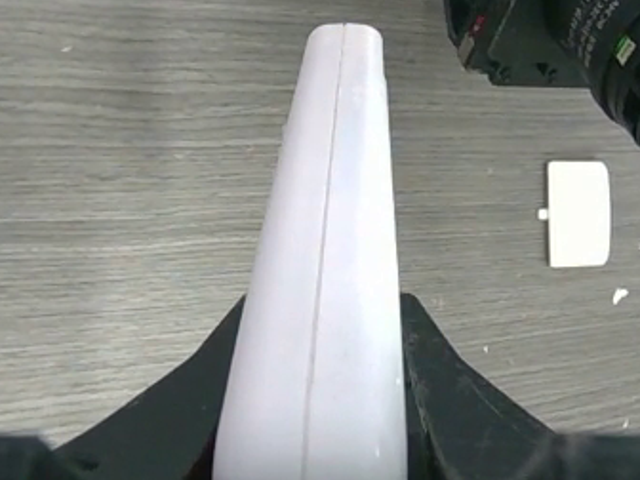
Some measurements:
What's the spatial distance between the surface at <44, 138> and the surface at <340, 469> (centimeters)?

Approx. 23.5 centimeters

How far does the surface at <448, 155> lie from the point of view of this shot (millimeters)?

Approx. 353 millimeters

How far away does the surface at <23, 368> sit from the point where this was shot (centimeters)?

Approx. 28.1 centimeters

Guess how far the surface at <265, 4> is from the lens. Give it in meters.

Approx. 0.315 meters

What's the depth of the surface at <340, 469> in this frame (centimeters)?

Approx. 7.4 centimeters

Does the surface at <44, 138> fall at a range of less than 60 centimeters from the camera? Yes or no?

Yes

